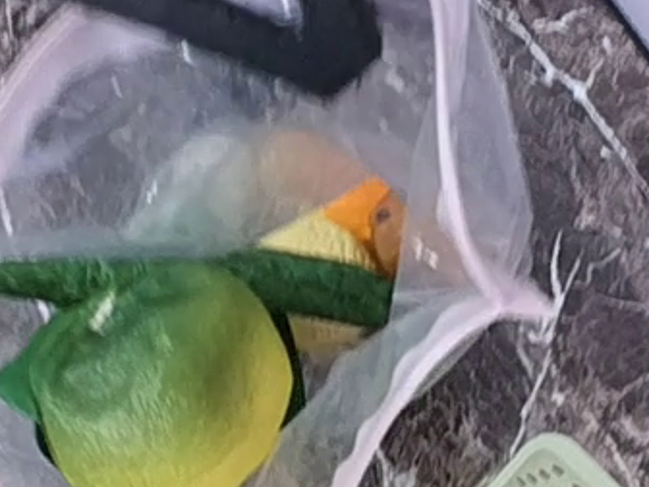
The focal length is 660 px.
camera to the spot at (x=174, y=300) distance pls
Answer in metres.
Roughly 0.166 m.

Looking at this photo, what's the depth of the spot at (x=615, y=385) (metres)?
Somewhere near 0.389 m.

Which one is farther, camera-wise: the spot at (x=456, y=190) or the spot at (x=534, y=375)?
The spot at (x=534, y=375) is the farther one.

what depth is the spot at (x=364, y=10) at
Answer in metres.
It's roughly 0.110 m from the lens.

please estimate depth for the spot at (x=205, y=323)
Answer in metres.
About 0.163 m from the camera.

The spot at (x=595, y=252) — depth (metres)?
Looks like 0.426 m.

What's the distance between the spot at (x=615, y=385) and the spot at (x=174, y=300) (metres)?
Straight line: 0.325 m.

